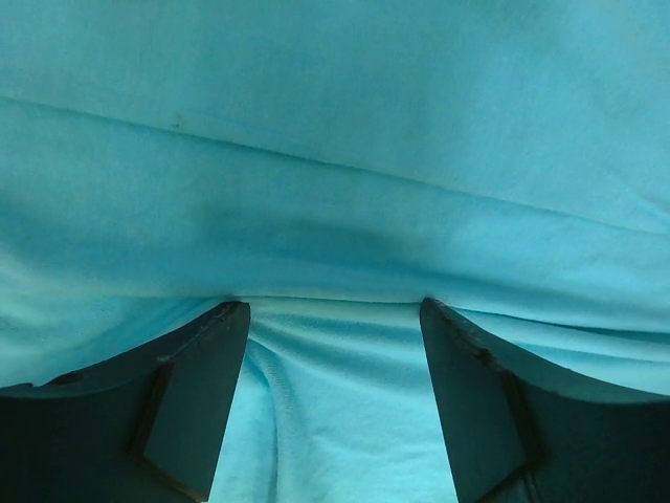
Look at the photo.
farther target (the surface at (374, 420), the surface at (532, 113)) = the surface at (374, 420)
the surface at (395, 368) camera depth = 171 mm
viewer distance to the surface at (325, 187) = 136 mm
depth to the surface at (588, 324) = 180 mm
